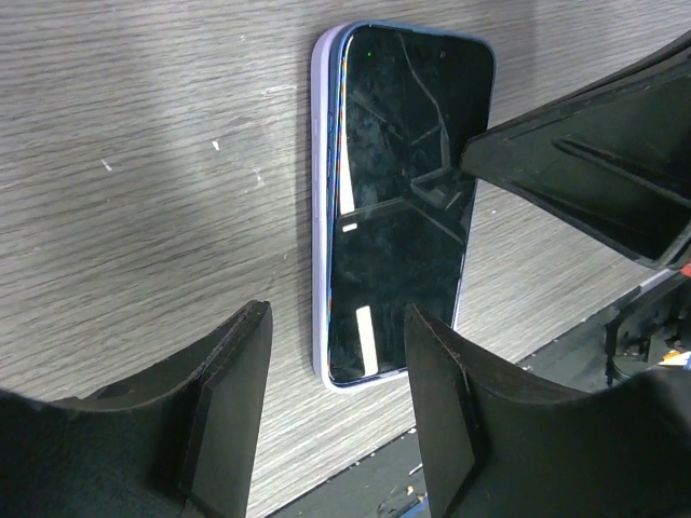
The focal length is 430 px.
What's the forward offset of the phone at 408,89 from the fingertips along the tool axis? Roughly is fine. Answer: 7 centimeters
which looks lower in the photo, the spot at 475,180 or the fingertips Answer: the fingertips
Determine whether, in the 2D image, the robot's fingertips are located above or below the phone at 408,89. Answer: below
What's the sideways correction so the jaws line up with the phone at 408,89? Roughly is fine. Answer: 3 centimeters right
